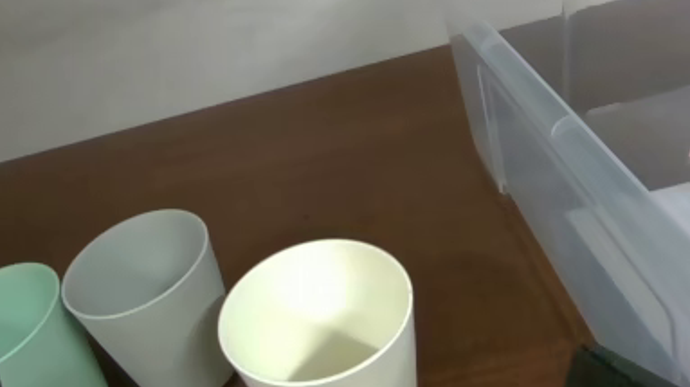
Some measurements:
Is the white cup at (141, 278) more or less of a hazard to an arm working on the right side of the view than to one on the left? less
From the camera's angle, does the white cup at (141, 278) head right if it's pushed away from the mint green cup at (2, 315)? yes
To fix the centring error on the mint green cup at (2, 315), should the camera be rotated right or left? left
